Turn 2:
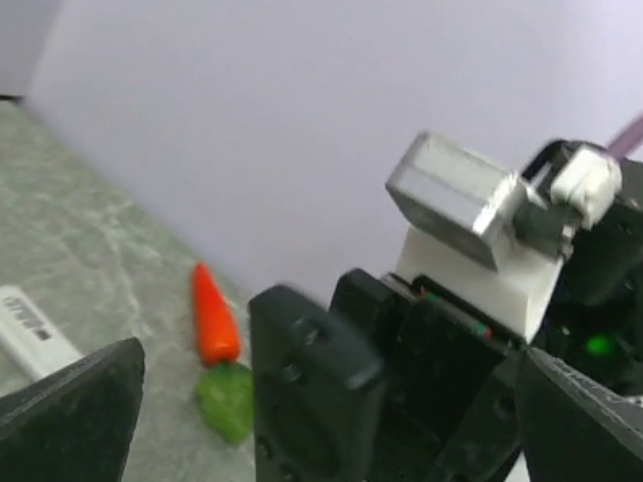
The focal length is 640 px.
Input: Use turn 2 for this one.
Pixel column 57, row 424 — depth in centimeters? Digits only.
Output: 10.7
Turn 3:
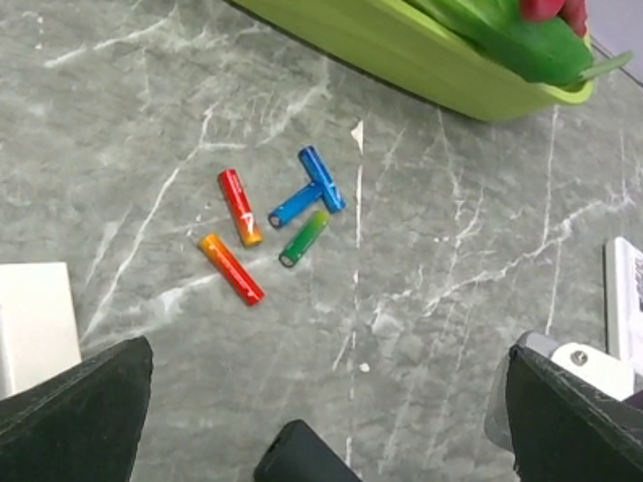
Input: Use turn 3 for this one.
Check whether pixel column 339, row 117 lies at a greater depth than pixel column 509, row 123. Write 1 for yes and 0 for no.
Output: 0
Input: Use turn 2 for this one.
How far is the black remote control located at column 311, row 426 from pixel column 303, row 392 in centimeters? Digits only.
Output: 1.2
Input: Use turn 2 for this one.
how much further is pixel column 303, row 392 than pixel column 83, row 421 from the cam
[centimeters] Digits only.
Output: 3.6
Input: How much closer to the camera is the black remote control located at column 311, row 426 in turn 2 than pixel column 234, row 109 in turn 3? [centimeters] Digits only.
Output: 22.2
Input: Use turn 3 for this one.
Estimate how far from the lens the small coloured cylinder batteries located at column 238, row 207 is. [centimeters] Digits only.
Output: 34.7
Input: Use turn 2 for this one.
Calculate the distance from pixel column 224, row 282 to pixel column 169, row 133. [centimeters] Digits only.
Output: 21.1
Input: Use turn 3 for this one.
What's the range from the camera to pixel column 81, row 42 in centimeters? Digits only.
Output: 33.7
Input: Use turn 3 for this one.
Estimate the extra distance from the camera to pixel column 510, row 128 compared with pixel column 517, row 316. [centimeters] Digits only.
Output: 8.9
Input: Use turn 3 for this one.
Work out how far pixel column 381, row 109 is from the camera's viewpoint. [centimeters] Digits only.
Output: 46.0
